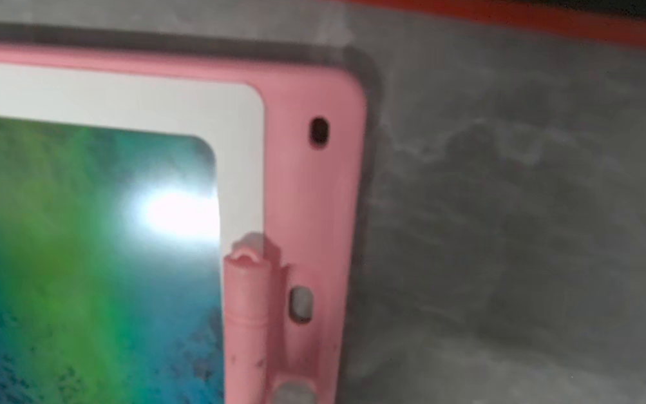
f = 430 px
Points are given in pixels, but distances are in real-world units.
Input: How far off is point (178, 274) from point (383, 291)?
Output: 1.6 inches
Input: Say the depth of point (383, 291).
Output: 3.4 inches
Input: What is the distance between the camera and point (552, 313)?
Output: 3.4 inches
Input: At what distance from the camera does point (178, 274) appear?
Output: 3.4 inches
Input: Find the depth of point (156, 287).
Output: 3.5 inches
